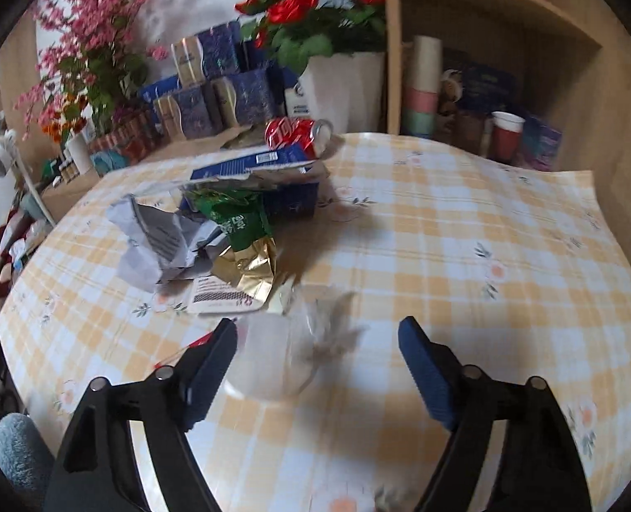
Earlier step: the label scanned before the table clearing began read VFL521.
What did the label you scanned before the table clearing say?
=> The label read VFL521.
Tell me the distance from the viewpoint to the table at <463, 247>. I need it in mm. No need to be exact.
=> 226
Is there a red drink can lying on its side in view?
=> Yes, there is.
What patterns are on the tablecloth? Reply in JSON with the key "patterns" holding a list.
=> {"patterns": ["checks", "flowers"]}
How far apart, point to point, are the table at <463, 247> and the point at <267, 139>, in mm? No need to be exact.
=> 322
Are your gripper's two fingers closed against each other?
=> No, they're apart.
